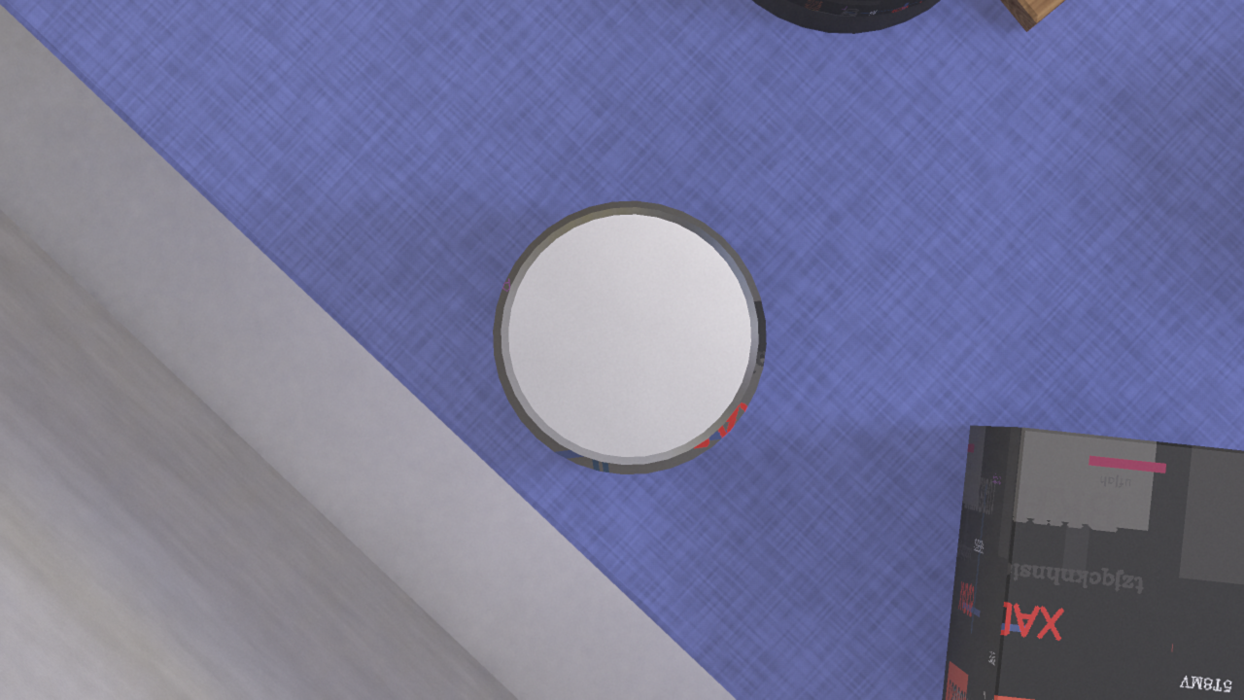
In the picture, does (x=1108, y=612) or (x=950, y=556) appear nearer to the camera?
(x=1108, y=612)

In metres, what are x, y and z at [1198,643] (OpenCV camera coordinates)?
(0.145, 0.074, 0.780)

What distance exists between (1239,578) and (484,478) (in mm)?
895

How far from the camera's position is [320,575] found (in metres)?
1.41

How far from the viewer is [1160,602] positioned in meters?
0.78

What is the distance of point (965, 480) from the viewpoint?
896mm

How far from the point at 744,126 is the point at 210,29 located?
0.520 feet

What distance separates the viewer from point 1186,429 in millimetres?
900

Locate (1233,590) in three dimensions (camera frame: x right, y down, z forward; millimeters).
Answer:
(154, 61, 780)

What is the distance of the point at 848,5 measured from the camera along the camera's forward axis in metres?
0.84

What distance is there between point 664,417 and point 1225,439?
198mm

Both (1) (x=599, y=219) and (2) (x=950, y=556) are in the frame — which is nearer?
(1) (x=599, y=219)

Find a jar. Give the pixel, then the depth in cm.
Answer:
(629,337), 79.1 cm

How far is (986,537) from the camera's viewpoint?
831 mm

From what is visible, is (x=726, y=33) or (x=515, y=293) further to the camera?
(x=726, y=33)

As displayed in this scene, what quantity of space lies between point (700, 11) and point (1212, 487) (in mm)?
221

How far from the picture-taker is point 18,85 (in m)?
1.65

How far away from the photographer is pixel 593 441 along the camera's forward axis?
2.595 feet
